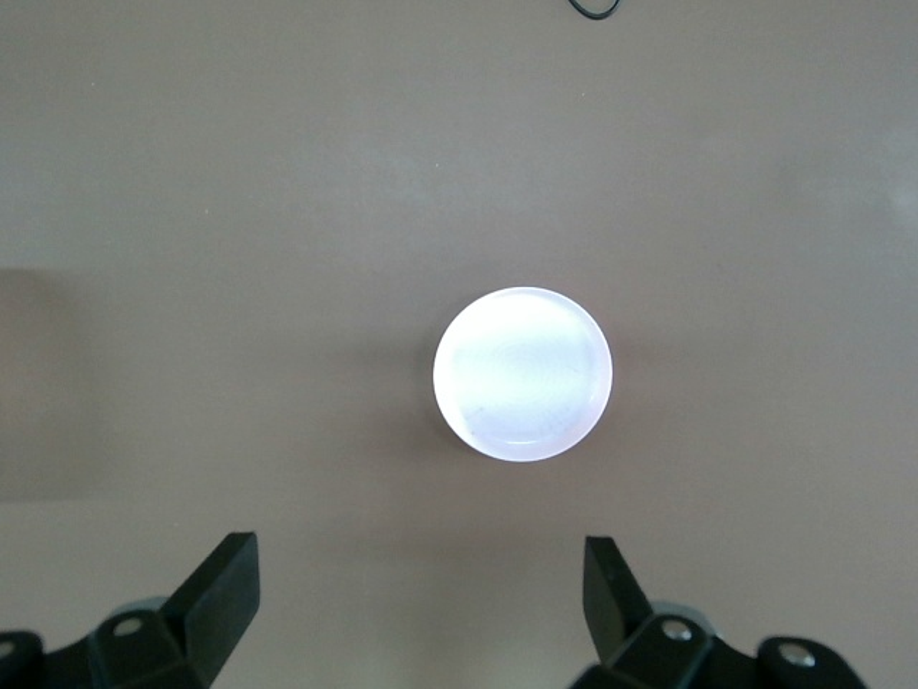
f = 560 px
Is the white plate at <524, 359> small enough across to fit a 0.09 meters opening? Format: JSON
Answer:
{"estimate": false}
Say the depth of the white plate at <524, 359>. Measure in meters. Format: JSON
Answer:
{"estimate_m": 0.588}
